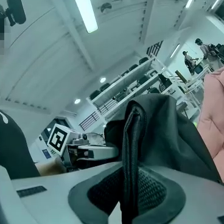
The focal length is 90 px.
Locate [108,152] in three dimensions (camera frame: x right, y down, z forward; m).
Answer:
(-0.010, 0.095, 0.206)

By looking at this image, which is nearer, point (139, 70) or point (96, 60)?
point (139, 70)

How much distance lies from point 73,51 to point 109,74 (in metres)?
1.610

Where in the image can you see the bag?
(171, 139)

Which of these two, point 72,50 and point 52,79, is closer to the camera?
point 72,50

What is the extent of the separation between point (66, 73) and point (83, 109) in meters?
2.105

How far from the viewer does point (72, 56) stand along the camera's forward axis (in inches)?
80.99

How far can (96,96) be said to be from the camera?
7.646ft

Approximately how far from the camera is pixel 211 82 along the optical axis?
38.7 cm

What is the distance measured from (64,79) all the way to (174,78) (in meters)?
2.941

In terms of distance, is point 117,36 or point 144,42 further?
point 144,42

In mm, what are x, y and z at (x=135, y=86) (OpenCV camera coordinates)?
(605, -677, 2339)

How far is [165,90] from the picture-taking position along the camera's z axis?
193.8cm

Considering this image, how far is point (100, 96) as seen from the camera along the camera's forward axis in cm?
220.7

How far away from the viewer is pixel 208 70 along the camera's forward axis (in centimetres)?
170.5

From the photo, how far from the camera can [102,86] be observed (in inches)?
93.18

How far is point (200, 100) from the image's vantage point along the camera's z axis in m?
2.032

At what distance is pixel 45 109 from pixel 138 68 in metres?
3.116
